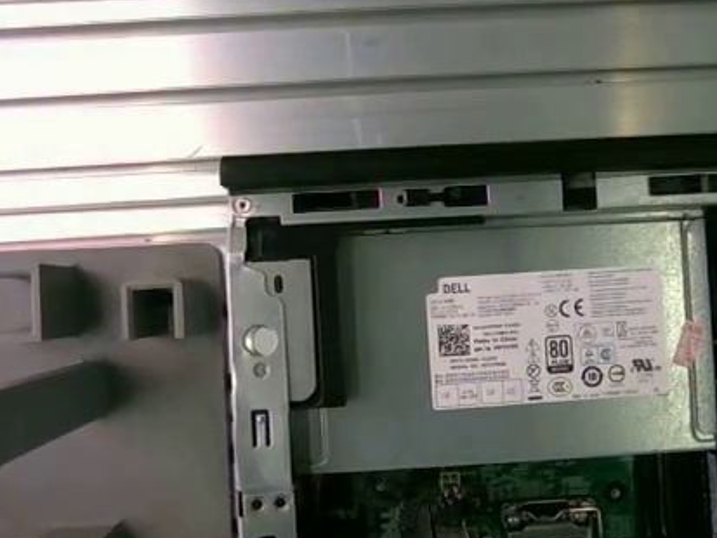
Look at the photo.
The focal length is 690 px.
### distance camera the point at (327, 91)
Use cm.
Approx. 38.5 cm

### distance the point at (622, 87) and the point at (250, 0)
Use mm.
Approx. 215 mm

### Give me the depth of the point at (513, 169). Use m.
Approx. 0.211 m

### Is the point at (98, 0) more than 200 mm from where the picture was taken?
Yes

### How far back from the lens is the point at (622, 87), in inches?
Approx. 15.0 in

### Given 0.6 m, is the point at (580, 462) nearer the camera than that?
Yes

